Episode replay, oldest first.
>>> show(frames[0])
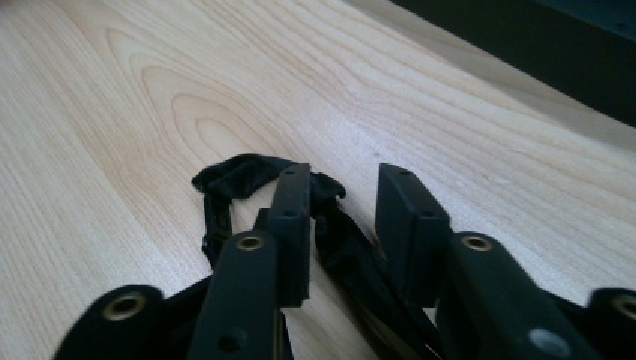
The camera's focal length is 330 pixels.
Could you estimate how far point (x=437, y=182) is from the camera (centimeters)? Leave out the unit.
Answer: 12.1
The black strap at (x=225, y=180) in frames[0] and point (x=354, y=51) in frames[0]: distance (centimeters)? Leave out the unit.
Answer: 8.7
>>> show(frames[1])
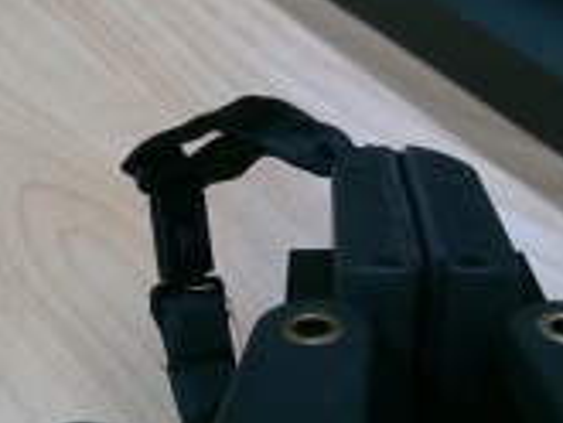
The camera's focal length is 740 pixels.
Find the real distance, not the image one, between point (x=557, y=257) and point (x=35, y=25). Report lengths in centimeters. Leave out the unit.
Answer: 18.3
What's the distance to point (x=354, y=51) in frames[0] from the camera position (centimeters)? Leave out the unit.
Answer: 15.3
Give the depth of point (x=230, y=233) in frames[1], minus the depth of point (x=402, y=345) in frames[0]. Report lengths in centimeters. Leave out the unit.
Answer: 11.7
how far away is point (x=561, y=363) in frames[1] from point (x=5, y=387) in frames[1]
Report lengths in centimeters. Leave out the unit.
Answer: 15.4
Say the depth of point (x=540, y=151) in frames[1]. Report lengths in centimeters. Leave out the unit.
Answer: 20.1
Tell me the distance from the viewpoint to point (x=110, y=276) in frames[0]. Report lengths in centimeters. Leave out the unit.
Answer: 12.2
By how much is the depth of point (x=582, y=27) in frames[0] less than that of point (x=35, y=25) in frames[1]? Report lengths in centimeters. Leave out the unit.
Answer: 14.6
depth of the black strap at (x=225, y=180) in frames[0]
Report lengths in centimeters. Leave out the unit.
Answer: 11.7
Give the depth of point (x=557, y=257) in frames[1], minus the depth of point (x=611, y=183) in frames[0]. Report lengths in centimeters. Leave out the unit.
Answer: 7.2
